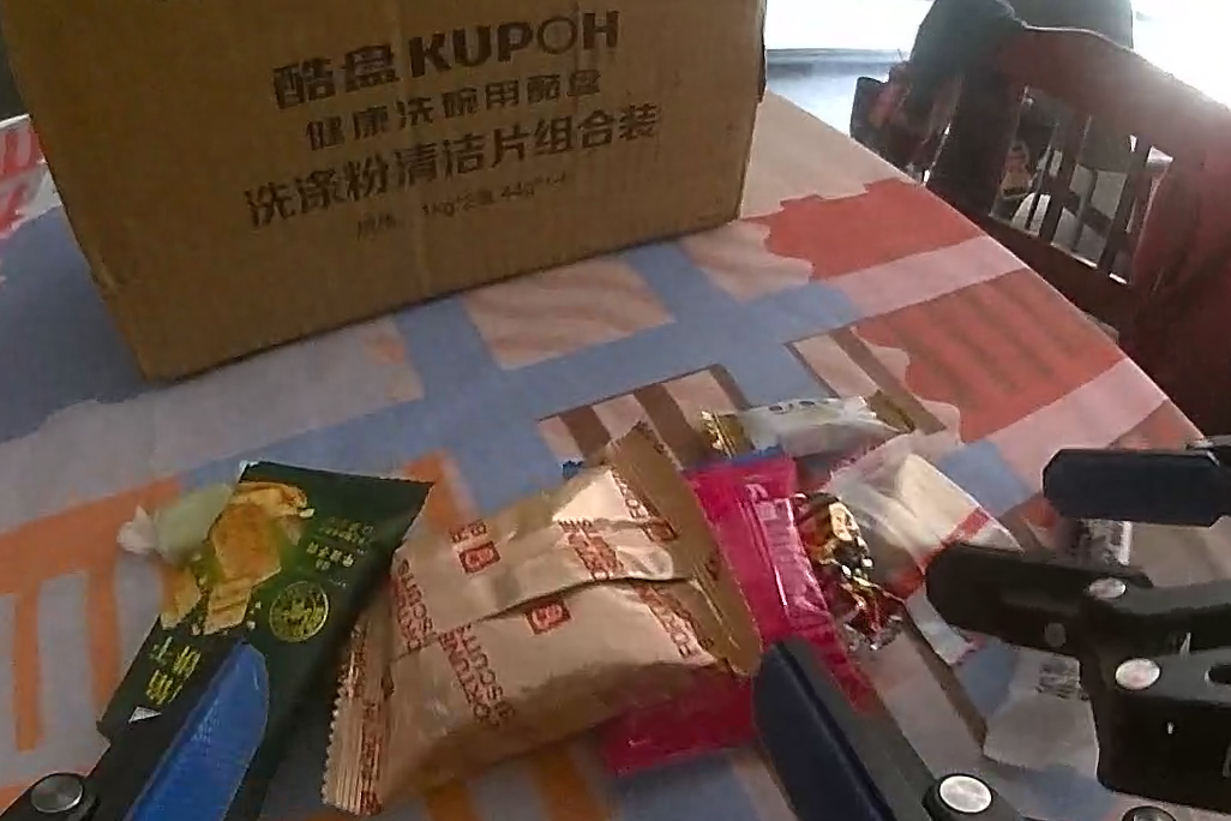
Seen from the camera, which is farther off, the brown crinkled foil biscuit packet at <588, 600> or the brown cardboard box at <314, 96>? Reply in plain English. The brown cardboard box is further.
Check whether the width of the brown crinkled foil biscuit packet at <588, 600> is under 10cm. yes
